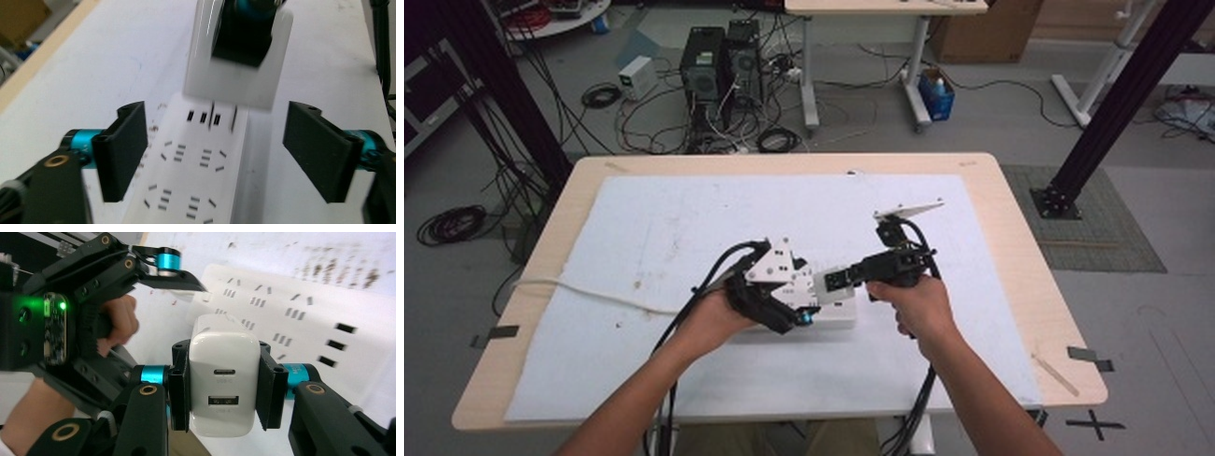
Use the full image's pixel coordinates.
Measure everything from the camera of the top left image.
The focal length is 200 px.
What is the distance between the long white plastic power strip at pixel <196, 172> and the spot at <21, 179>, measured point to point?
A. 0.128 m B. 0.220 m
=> A
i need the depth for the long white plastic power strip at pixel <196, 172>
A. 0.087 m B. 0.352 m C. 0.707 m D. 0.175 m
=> D
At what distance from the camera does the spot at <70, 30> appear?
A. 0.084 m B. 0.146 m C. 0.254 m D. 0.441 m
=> D
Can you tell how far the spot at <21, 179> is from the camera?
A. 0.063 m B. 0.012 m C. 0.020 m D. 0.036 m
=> A
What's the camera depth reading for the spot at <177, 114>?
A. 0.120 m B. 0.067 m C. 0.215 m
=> C
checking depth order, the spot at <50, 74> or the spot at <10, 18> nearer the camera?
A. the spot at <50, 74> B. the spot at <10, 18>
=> A
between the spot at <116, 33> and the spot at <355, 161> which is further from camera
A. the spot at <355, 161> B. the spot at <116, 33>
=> B
